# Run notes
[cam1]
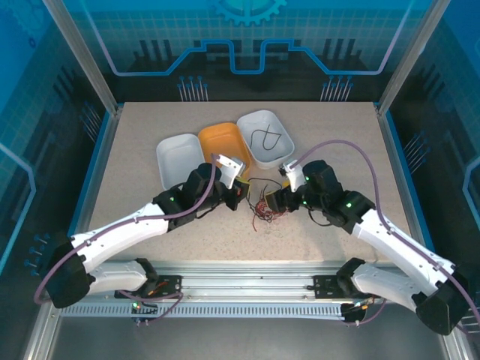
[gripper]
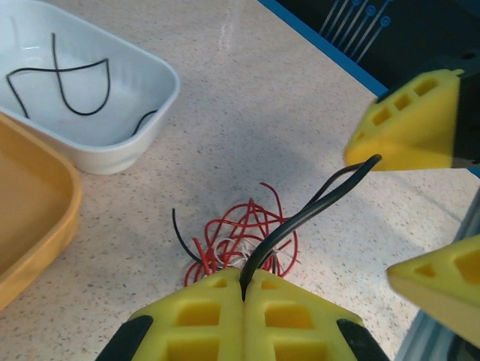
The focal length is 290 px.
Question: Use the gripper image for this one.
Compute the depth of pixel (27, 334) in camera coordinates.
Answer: 0.233 metres

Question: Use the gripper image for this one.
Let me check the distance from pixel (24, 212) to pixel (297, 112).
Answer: 0.389 metres

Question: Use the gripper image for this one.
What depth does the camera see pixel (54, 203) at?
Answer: 0.287 metres

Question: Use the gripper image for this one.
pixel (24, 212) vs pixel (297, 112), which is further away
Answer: Pixel (297, 112)

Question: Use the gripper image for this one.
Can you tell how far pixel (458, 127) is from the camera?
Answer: 0.148 metres

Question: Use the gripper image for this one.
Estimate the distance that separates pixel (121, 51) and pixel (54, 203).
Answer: 0.206 metres

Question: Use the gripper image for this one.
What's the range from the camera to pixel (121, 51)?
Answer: 0.369 metres

